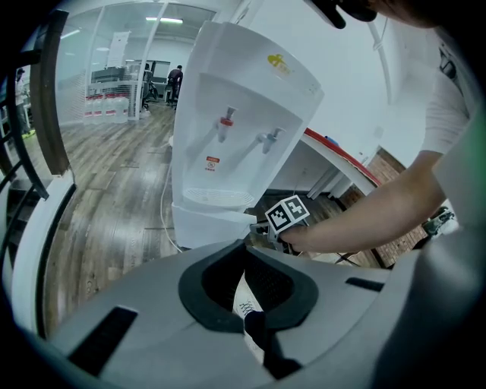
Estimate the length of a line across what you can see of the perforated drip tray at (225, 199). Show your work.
Actual span ≈ 22.7 cm
Edges: (183, 195), (252, 201)
Span in pixels = √((252 − 183)² + (201 − 195)²) = 69 px
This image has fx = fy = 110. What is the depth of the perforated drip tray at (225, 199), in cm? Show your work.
Depth = focal length × actual span / span in pixels = 110 × 22.7 / 69 = 36.2 cm
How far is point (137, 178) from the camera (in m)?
0.753
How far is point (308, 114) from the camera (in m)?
0.222
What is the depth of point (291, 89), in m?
0.173
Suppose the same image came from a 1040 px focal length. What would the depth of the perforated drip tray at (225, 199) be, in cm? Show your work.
Depth = focal length × actual span / span in pixels = 1040 × 22.7 / 69 = 342.1 cm
